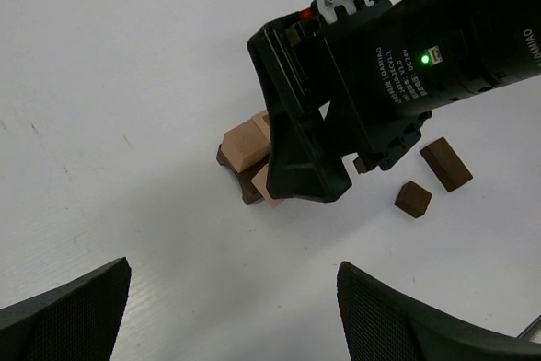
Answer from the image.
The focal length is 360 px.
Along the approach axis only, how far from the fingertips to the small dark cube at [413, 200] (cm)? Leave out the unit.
18.7
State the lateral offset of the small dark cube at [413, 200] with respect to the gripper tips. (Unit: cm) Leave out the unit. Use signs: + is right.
18.5
